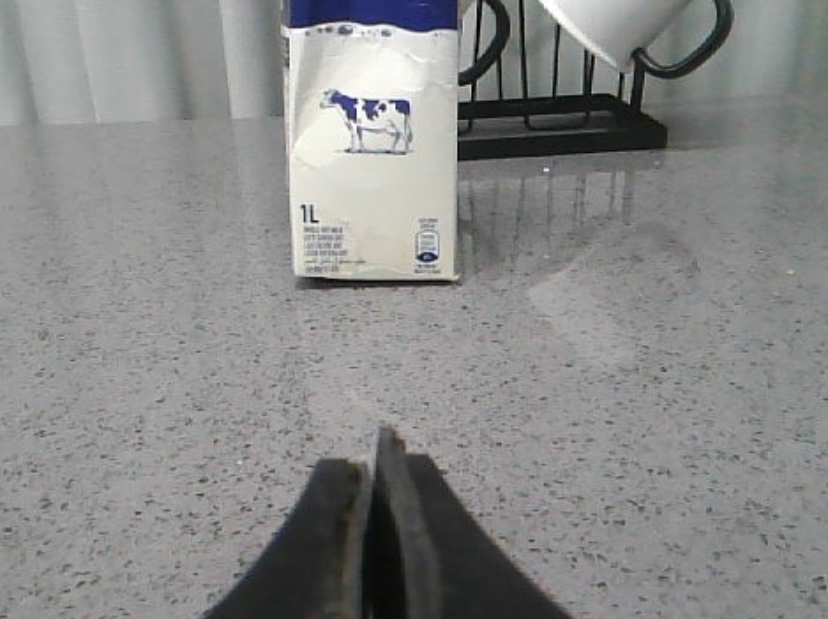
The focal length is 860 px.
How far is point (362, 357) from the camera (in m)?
0.334
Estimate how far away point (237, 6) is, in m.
0.716
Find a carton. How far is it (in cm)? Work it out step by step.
Position in the image: (369, 30)
Opposite edges: (285, 105), (457, 107)
Size in pixels = √((457 − 285)² + (107 − 105)²) = 172 px
Physical size ≈ 7.1 cm
Distance from the camera = focal length × physical size / size in pixels = 860 × 7.1 / 172 = 35.5 cm
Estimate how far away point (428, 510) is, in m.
0.101
